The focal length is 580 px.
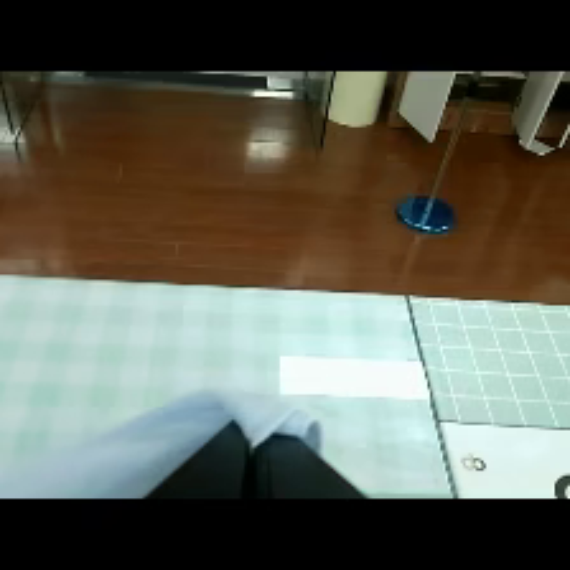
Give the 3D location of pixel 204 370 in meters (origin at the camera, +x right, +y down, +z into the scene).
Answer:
(-0.062, 0.075, 0.840)

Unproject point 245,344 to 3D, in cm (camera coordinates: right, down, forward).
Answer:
(-0.3, 4.0, 87.6)

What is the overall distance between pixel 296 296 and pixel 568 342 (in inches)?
16.97

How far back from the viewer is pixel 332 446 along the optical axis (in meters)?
0.766

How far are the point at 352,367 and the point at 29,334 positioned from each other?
0.479 meters

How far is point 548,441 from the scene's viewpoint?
2.578ft

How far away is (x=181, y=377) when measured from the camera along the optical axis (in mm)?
829

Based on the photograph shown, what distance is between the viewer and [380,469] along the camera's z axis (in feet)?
2.459

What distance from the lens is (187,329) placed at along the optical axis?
0.889m

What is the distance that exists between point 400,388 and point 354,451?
0.133 m

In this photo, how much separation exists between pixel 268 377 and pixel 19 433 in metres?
0.341

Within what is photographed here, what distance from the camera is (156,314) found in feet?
2.976

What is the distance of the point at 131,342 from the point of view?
86.6 cm

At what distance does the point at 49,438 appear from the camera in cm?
75.2

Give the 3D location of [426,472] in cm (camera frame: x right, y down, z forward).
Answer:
(23.0, 19.8, 75.2)

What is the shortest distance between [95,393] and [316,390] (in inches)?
12.13

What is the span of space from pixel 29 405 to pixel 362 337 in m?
0.493

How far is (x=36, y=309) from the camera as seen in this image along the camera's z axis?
89.6cm
